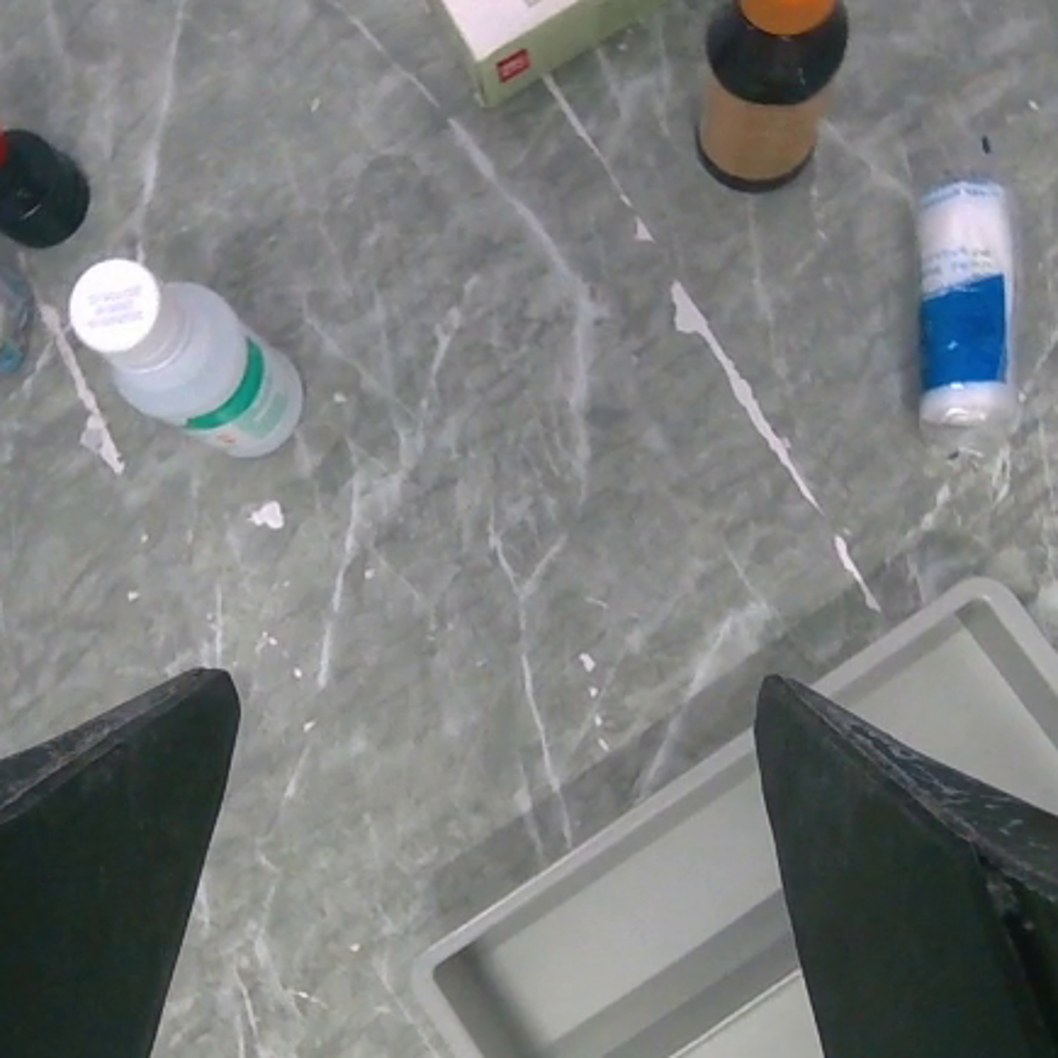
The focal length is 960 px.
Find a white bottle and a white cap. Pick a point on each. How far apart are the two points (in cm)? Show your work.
White bottle: at (183, 356), depth ≈ 29.5 cm
White cap: at (125, 319), depth ≈ 27.7 cm
Gap across the image ≈ 1.3 cm
Depth gap = 29.5 − 27.7 = 1.8 cm
Distance = √(gap across the image² + depth gap²) = √(1.3² + 1.8²) = 2.2 cm
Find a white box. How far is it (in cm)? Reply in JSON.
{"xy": [514, 37], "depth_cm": 34.0}
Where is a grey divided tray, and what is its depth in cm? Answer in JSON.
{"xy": [621, 1010], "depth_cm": 34.2}
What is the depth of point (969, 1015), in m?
0.082
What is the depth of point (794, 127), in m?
0.318
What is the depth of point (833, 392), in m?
0.350
